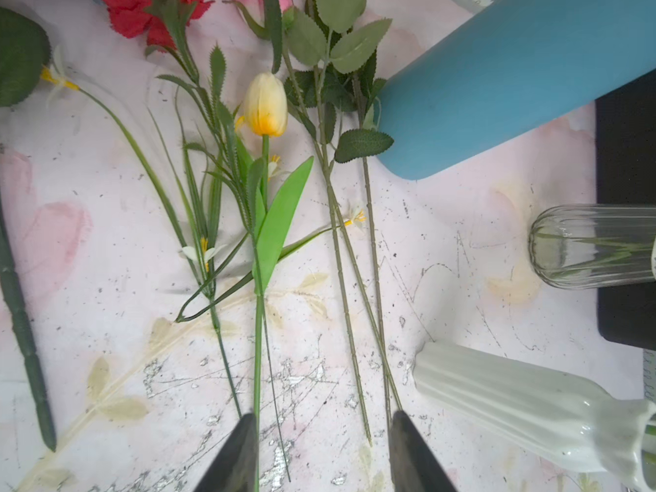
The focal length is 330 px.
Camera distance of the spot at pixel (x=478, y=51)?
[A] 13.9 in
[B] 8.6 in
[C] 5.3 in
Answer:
B
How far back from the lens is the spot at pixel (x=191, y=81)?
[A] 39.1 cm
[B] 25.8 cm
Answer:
B
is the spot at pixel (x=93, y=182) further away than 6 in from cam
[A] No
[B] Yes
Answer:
B
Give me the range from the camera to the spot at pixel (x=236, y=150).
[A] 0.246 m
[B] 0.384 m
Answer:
A
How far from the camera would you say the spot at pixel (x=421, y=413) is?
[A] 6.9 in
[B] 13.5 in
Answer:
B
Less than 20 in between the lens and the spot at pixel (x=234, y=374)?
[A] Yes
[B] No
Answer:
A
